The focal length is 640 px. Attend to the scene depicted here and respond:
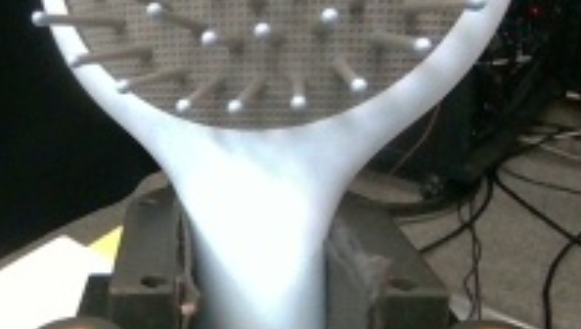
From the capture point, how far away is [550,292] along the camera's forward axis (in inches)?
51.92

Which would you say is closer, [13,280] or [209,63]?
[209,63]

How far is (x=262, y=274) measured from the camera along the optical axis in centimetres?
8.7

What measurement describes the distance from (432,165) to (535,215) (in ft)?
0.813

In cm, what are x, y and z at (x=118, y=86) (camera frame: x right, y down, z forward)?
(-2.1, -0.9, 7.6)

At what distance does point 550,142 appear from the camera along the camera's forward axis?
1.824m

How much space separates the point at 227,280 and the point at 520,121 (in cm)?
177.5

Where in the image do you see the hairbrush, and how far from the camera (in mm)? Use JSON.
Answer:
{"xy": [256, 298], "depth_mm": 88}

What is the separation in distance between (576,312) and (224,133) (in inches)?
52.25

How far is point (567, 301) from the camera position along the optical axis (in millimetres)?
1296

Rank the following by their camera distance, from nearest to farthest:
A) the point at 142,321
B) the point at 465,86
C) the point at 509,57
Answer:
1. the point at 142,321
2. the point at 465,86
3. the point at 509,57

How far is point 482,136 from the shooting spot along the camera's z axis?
5.318 feet

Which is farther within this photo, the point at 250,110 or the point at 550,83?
the point at 550,83

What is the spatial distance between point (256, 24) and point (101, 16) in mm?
20

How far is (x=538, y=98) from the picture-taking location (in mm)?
1828

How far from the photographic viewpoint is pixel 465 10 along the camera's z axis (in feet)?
0.266

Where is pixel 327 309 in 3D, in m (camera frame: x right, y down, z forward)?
(0.005, 0.020, 0.090)

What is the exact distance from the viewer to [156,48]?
7.9cm
